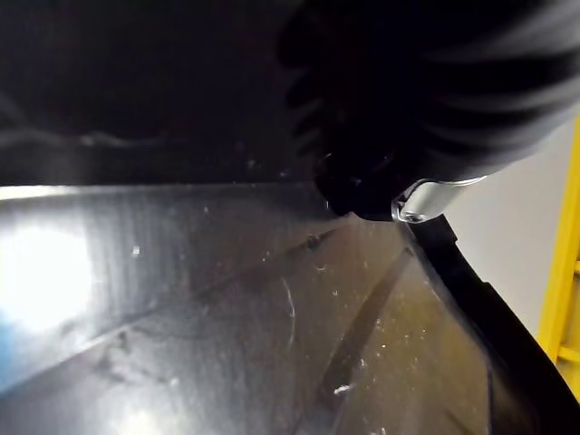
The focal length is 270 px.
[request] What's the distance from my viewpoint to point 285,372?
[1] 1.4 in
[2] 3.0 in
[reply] 2
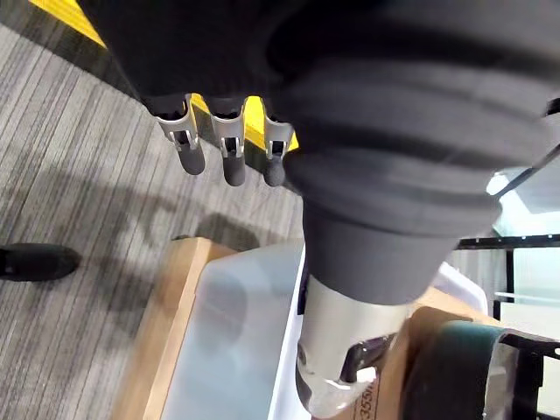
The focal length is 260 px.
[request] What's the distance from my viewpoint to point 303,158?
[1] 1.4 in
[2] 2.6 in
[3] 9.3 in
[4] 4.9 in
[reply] 2
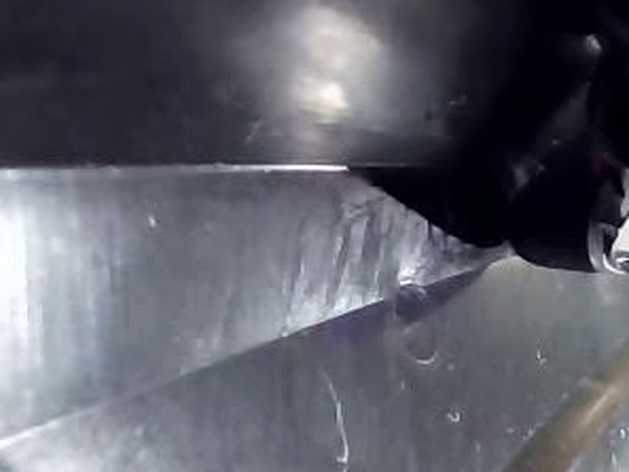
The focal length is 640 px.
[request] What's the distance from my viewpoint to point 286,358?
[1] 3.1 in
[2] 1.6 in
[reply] 1
